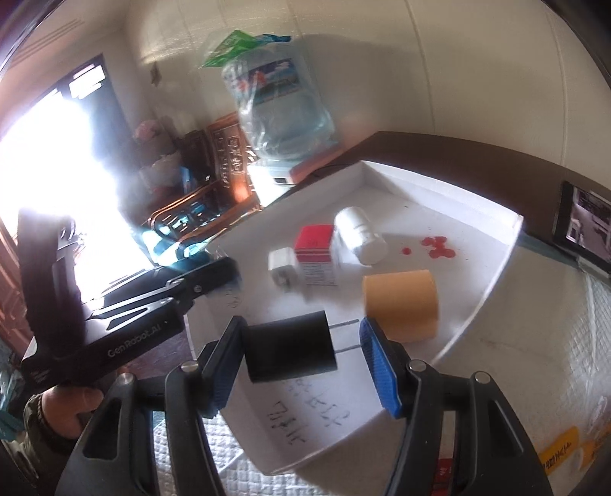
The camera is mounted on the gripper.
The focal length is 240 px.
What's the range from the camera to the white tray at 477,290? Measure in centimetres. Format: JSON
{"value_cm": 16.4}
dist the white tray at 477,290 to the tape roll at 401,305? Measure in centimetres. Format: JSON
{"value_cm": 9.8}
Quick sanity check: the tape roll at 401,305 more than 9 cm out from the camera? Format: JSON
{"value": true}
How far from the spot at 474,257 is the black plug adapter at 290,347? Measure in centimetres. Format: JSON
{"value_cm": 20.1}
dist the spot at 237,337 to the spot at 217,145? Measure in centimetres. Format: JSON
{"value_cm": 138.0}
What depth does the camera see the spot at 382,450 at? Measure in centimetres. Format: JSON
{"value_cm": 10.4}
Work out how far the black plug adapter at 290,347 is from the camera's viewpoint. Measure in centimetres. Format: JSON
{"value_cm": 10.3}
